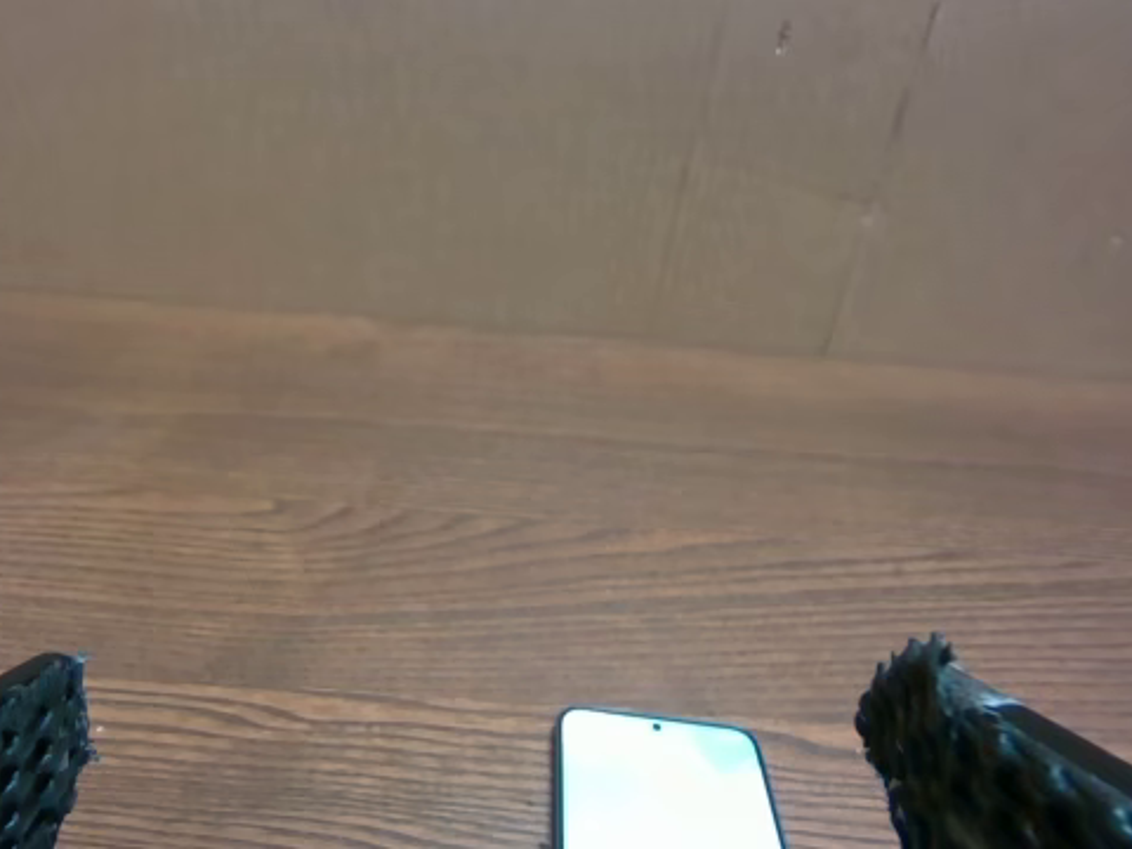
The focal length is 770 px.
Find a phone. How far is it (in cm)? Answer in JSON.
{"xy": [661, 779], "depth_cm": 27.0}
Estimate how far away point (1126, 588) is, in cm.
39.5
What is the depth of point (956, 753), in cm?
7.7
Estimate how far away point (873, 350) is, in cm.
63.0
